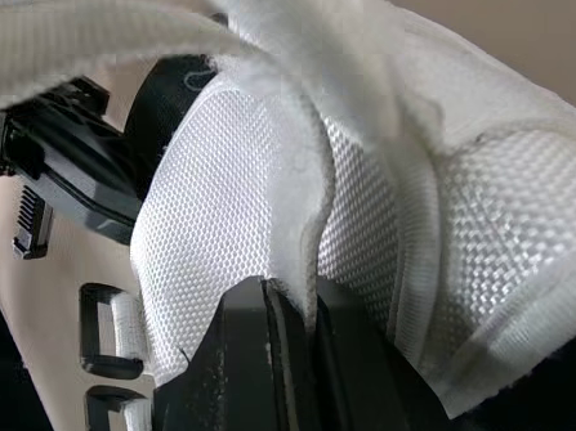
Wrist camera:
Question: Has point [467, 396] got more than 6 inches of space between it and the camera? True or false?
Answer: false

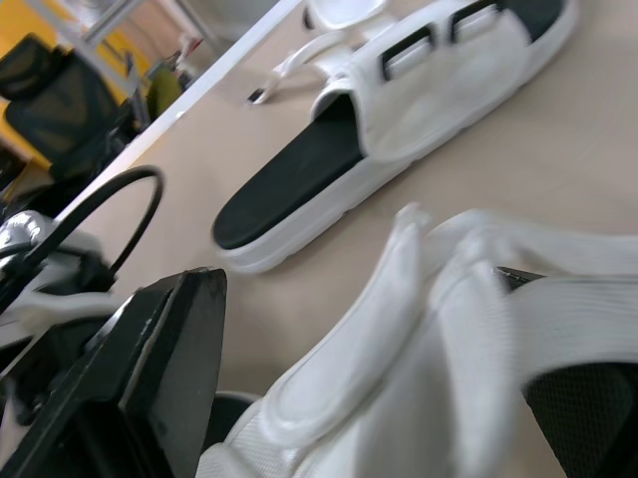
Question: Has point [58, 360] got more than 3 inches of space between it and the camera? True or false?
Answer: true

